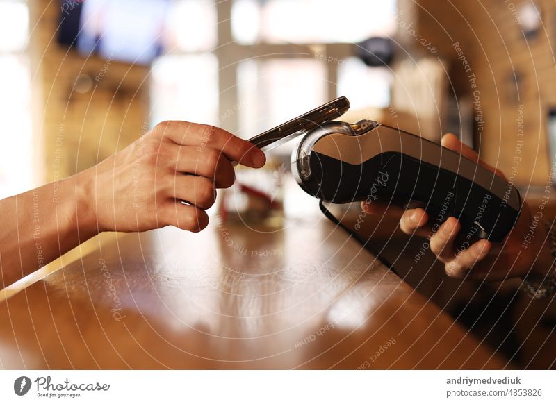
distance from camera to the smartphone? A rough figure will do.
55 cm
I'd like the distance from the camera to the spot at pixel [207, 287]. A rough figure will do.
64 cm
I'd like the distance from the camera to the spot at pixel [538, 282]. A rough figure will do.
71 cm
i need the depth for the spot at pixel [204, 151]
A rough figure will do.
56 cm
